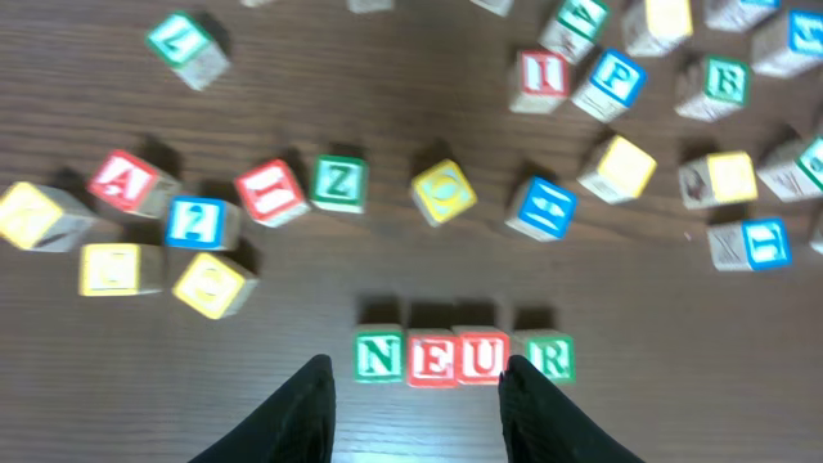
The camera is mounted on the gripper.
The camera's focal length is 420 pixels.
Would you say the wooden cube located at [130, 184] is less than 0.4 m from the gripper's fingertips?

Yes.

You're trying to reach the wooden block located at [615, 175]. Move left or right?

From what I can see, right.

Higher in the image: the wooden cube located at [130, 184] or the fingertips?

The wooden cube located at [130, 184] is higher in the image.

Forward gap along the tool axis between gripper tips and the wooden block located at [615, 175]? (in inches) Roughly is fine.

7 in.

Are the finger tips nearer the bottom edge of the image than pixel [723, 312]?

Yes.

